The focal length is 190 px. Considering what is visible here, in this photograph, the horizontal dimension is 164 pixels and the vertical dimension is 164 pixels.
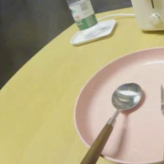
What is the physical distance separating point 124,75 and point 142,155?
0.539 ft

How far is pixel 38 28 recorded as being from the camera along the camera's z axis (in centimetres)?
97.4

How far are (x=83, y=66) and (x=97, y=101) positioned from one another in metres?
0.16

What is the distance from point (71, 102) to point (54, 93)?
71 millimetres

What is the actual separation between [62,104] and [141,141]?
185mm

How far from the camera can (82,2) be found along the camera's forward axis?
1.615ft

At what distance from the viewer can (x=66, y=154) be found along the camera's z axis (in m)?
0.24

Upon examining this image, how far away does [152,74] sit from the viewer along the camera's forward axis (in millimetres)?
276

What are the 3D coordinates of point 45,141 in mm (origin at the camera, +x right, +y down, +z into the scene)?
(-66, 102, 283)

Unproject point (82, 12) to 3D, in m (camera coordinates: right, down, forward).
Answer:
(-0.019, -0.221, 0.507)

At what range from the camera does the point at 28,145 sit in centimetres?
29.9

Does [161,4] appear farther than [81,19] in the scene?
No

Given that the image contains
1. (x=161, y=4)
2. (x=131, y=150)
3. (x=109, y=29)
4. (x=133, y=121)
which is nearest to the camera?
(x=131, y=150)

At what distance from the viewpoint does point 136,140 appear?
197 millimetres

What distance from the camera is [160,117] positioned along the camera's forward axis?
205 mm

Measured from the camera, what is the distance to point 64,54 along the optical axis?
54.7 cm

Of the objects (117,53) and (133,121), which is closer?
(133,121)

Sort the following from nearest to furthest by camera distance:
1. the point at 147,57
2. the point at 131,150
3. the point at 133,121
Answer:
the point at 131,150, the point at 133,121, the point at 147,57

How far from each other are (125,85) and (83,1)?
354mm

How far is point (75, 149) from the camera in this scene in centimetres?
24.0

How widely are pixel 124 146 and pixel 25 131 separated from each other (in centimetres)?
21.3

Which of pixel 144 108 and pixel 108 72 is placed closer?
pixel 144 108

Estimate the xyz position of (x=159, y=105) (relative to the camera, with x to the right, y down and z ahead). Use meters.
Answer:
(0.098, 0.035, 0.222)
